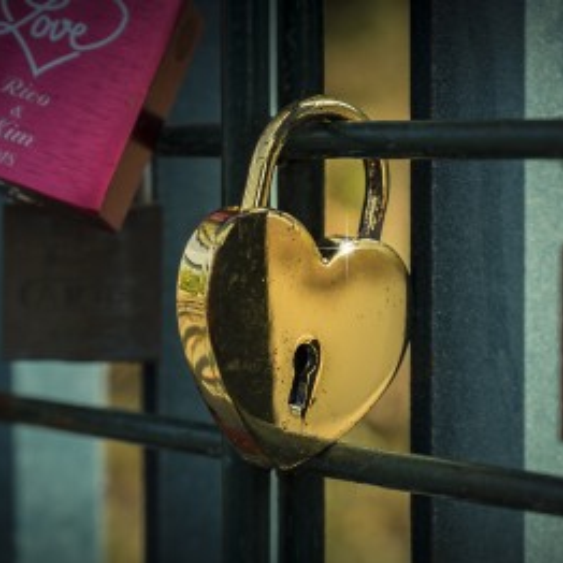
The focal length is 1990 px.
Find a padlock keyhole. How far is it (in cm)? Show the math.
Pixel: (304, 377)
Opposite edges: (297, 415), (310, 340)
Apparent size = sqrt((310 - 297)^2 + (415 - 340)^2) = 76 px
Physical size: about 1.4 cm
Distance = focal length * physical size / apparent size = 1990 * 1.4 / 76 = 36.7 cm
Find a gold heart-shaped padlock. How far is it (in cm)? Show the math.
Pixel: (293, 312)
Opposite edges: (280, 467), (301, 102)
Apparent size = sqrt((301 - 280)^2 + (467 - 102)^2) = 366 px
Physical size: about 6.6 cm
Distance = focal length * physical size / apparent size = 1990 * 6.6 / 366 = 35.9 cm
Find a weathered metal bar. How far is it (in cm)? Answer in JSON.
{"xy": [323, 467], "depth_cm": 38.4}
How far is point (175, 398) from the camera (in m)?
0.49
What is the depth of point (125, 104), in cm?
38.2
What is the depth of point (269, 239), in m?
0.35
